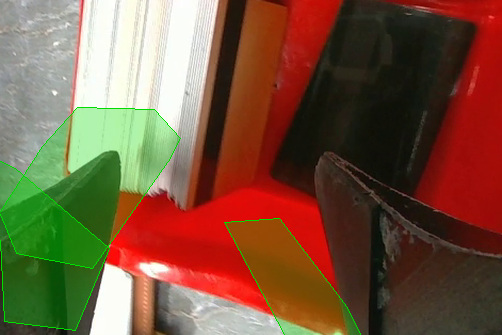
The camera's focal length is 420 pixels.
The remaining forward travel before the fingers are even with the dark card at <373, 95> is 1.4 inches.
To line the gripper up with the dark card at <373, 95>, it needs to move 2.6 inches to the right.
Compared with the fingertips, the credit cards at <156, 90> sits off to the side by 0.9 inches to the left.
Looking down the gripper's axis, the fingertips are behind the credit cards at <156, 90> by 1.0 inches.
